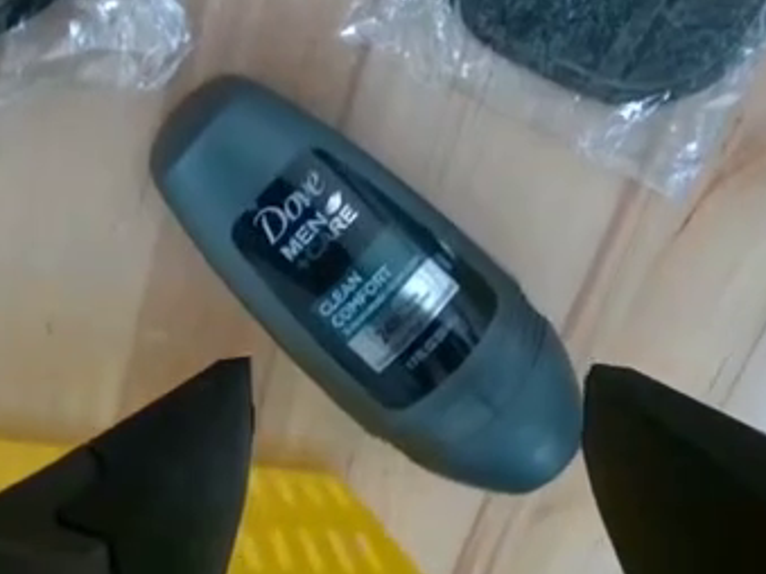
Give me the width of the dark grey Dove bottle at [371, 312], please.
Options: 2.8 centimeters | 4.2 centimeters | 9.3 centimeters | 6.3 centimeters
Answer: 4.2 centimeters
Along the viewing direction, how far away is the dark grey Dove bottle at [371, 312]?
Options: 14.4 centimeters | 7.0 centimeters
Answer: 14.4 centimeters
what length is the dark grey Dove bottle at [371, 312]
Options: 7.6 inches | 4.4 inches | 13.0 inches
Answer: 4.4 inches
